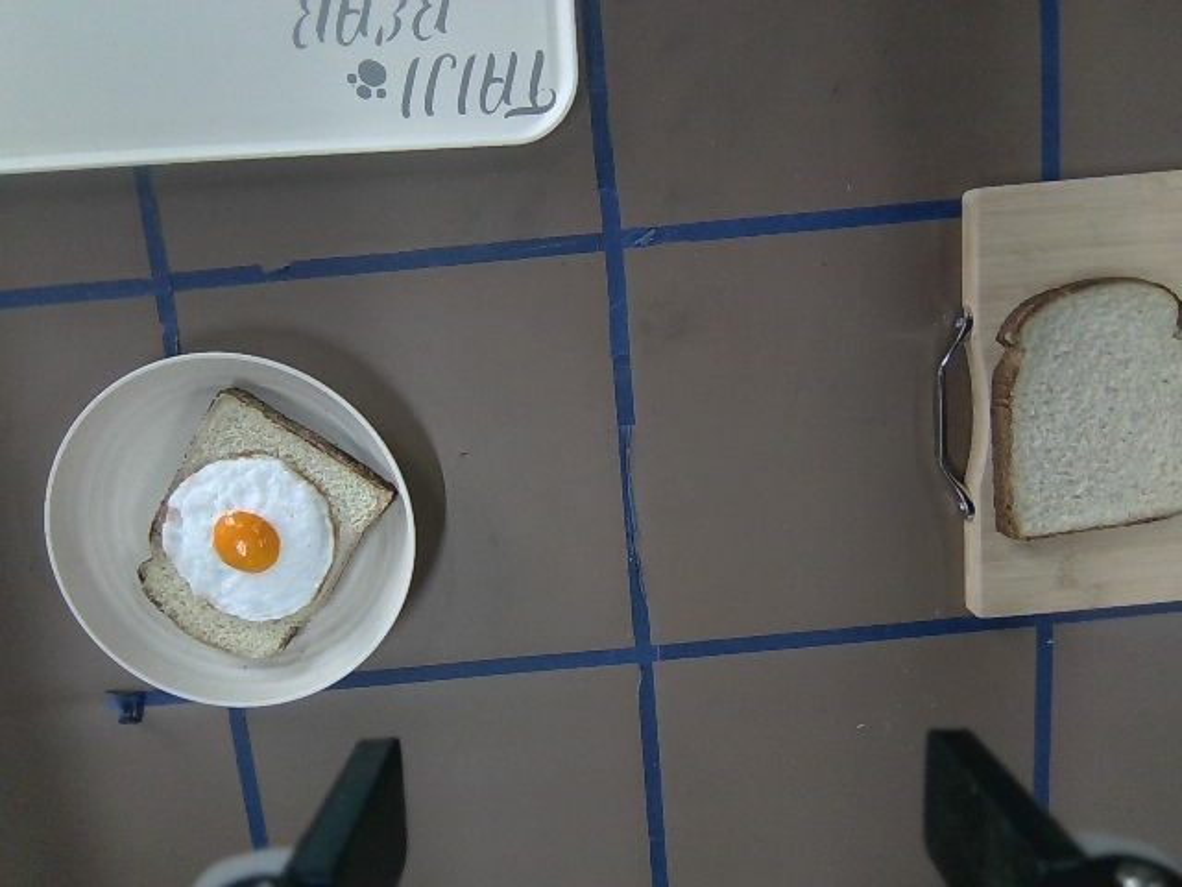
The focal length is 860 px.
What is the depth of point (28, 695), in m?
0.51
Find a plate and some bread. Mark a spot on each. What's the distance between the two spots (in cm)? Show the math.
Plate: pixel (117, 461), depth ≈ 47.3 cm
Bread: pixel (241, 425), depth ≈ 45.8 cm
Offset in the image plane ≈ 7.7 cm
Depth offset = 47.3 − 45.8 = 1.5 cm
Total distance = √(offset in the image plane² + depth offset²) = √(7.7² + 1.5²) = 7.8 cm
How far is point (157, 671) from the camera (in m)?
0.48
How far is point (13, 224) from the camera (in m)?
0.46
